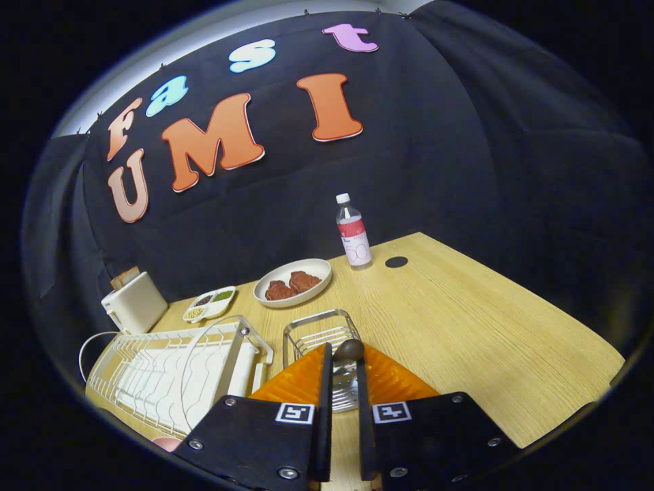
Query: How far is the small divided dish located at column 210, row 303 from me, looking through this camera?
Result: 519 mm
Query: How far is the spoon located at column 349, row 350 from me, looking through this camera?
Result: 115 mm
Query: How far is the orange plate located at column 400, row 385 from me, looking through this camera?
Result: 82 mm
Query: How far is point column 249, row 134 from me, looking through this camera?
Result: 566 mm
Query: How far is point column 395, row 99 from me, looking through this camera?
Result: 533 mm
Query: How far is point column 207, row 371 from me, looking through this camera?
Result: 258 mm
